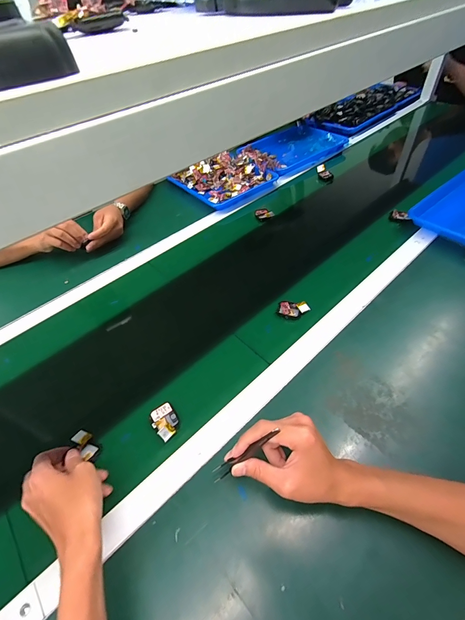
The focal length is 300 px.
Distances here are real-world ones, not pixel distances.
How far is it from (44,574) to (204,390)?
11.18 inches

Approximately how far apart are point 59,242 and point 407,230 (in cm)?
81.1

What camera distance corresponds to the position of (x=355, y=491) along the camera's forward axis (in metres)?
0.330

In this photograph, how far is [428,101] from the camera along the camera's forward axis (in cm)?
125.5

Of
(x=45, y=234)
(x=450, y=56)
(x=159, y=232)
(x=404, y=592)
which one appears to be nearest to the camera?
(x=404, y=592)

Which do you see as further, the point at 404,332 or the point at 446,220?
the point at 446,220

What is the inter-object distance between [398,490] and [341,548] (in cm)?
9.4

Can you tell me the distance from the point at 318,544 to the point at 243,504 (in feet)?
0.308

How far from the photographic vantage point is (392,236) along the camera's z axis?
69.2 cm

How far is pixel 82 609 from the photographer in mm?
262

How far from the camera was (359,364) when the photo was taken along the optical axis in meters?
0.494

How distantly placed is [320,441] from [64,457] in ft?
1.108

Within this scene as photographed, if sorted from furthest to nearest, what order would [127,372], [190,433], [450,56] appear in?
[450,56] → [127,372] → [190,433]

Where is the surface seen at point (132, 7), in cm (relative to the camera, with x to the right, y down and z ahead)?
(-12.6, -38.4, 37.9)

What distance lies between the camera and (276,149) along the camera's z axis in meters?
1.085

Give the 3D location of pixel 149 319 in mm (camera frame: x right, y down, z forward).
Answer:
(-247, 27, 895)

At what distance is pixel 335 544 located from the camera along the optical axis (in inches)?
13.42

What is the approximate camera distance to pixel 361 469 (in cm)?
35.5

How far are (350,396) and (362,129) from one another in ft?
3.491

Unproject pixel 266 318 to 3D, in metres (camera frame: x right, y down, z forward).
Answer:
(0.065, 0.017, 0.568)

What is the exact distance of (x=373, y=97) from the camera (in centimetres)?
118.1

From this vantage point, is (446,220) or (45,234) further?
(446,220)

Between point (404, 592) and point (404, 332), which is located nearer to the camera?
point (404, 592)
